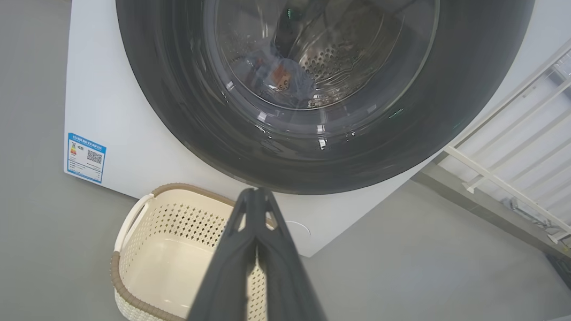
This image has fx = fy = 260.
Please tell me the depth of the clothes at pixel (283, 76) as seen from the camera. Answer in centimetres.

47.6 cm

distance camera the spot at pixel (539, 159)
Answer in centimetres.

133.5 cm

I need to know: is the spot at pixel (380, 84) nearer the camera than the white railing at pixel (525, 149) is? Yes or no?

Yes

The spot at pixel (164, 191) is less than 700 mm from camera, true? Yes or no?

Yes

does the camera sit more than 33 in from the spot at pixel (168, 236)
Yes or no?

No

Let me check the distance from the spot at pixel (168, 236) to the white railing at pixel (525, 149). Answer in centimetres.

159.6 cm

